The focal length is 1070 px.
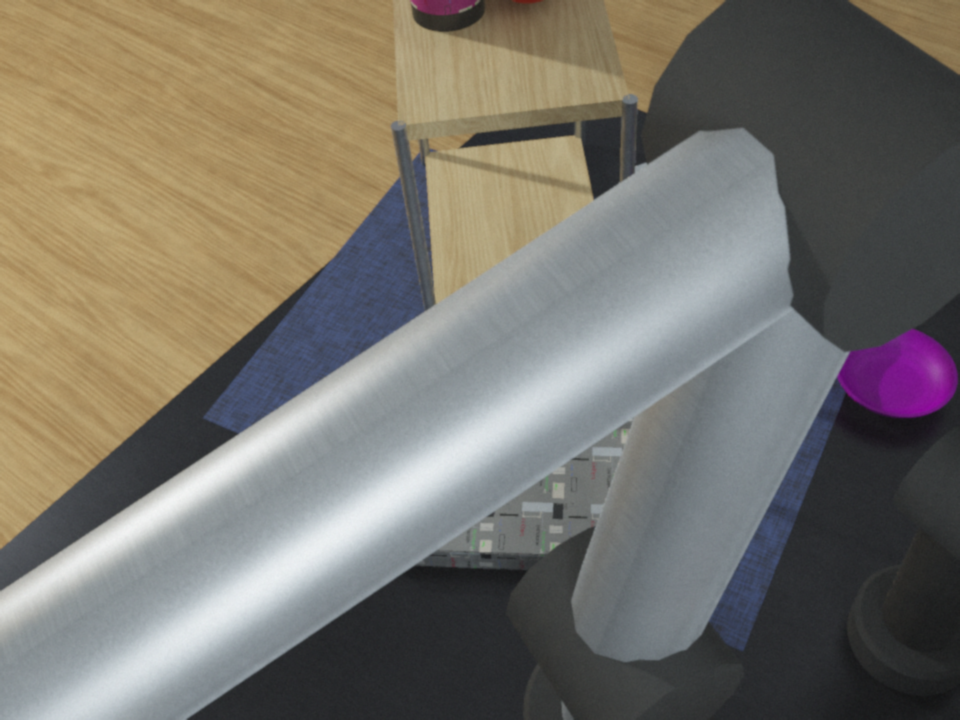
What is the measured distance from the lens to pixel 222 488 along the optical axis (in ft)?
1.194

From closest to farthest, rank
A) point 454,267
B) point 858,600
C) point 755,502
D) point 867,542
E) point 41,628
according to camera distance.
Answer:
1. point 41,628
2. point 755,502
3. point 858,600
4. point 867,542
5. point 454,267

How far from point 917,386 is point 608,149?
1.343 ft

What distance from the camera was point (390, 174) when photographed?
8.436ft

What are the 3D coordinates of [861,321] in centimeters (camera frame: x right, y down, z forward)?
(13.8, -1.4, 38.8)

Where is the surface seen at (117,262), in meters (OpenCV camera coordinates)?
(-0.831, -0.223, 2.458)

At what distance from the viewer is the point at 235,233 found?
8.157 ft

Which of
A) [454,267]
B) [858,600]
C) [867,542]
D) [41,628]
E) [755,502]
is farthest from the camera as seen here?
[454,267]

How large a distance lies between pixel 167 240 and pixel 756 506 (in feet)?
7.193

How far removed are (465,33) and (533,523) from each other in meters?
0.382

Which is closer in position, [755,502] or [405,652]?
[755,502]

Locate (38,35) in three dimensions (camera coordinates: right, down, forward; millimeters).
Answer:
(-1263, -929, 3069)

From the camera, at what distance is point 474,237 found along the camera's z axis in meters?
1.051

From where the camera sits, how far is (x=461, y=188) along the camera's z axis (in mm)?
1097

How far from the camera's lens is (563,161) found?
1110mm

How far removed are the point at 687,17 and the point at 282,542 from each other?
2768 mm

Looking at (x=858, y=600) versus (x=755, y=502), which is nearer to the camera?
(x=755, y=502)

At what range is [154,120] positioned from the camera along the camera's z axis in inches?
109.35

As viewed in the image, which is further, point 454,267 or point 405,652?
point 454,267

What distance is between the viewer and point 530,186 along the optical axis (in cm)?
109.0

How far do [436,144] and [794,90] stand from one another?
7.575 feet

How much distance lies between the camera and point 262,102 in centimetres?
278.8

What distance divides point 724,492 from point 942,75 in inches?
8.01
